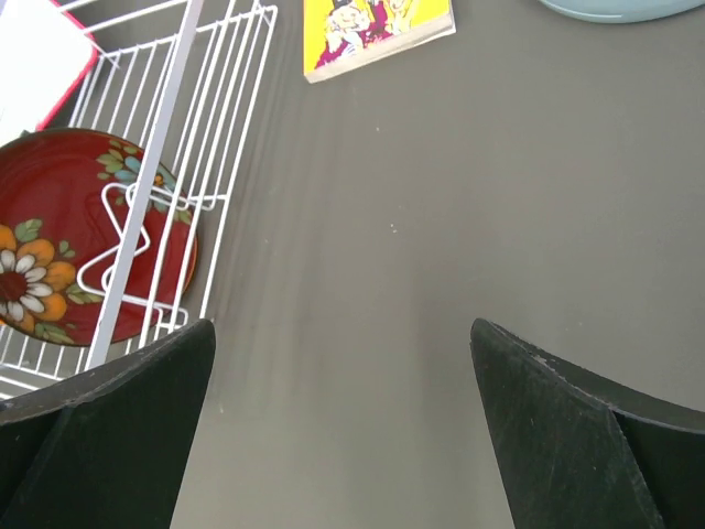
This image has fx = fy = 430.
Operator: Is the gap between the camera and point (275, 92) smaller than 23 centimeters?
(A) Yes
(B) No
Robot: B
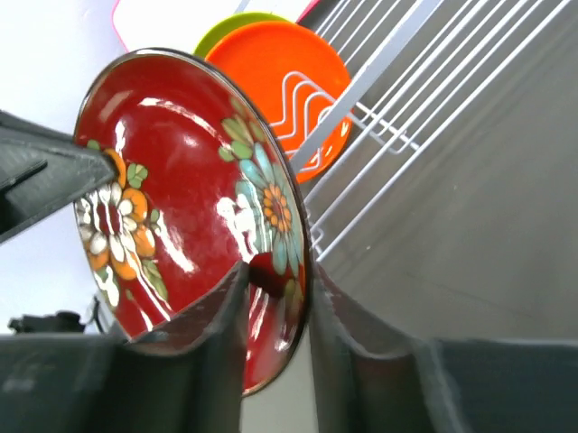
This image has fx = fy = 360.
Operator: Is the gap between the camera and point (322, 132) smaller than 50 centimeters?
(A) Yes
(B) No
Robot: A
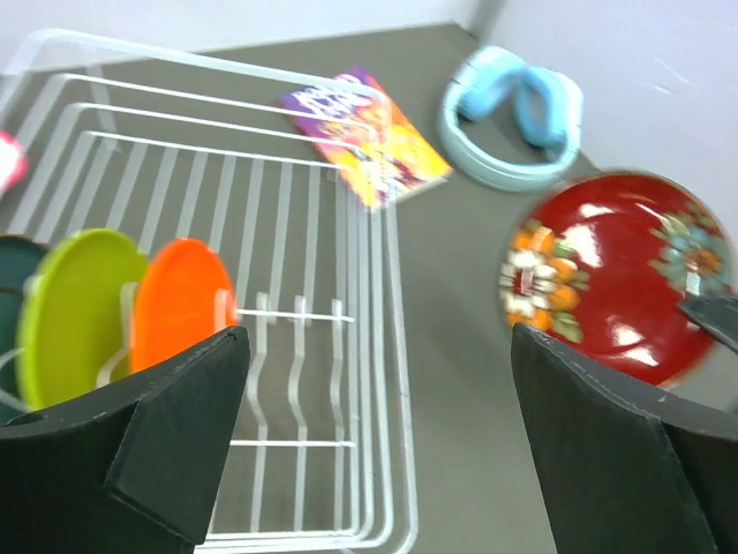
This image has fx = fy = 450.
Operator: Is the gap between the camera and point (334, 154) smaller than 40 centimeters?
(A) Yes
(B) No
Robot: B
